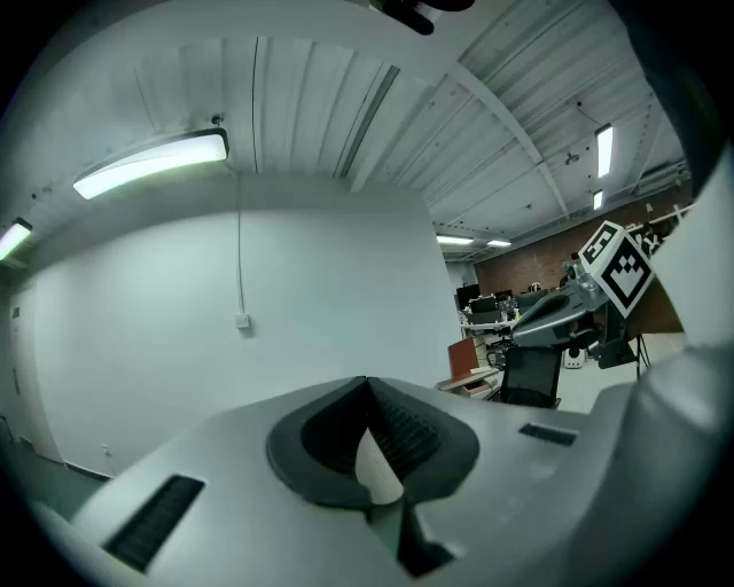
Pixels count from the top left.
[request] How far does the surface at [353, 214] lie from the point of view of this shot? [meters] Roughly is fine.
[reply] 1.5 meters
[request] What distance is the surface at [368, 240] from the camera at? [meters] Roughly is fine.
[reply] 1.5 meters
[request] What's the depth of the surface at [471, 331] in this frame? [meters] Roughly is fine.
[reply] 4.2 meters
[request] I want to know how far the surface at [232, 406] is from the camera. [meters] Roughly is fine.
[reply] 0.9 meters
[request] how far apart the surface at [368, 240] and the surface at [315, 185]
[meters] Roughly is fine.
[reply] 0.7 meters
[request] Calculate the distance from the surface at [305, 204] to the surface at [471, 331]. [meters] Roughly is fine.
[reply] 4.7 meters
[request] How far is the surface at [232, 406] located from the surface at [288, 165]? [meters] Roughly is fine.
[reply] 2.0 meters
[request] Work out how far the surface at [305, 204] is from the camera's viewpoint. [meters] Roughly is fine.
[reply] 1.4 meters
